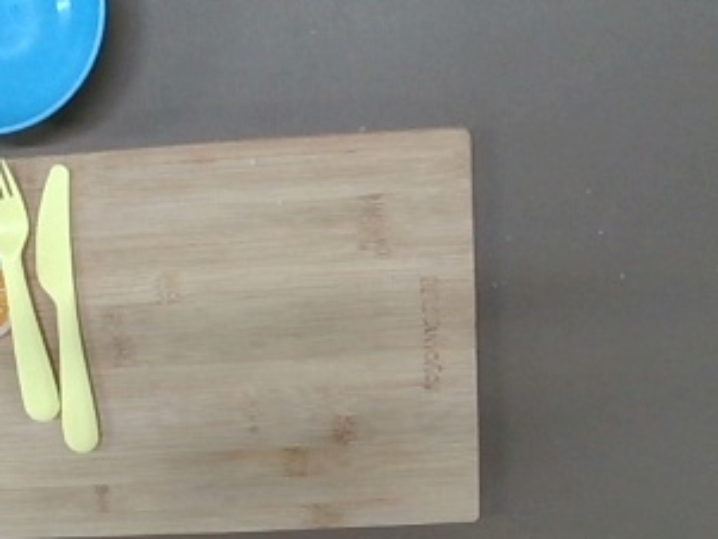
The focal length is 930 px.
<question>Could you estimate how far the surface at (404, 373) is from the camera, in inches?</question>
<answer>21.8 in</answer>
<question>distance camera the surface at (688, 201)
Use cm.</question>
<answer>56.0 cm</answer>
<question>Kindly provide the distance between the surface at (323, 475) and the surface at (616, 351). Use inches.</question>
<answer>7.5 in</answer>
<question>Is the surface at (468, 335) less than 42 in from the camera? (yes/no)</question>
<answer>yes</answer>
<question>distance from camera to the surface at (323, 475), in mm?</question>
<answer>562 mm</answer>
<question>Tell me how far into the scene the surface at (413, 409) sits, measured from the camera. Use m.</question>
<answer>0.557 m</answer>
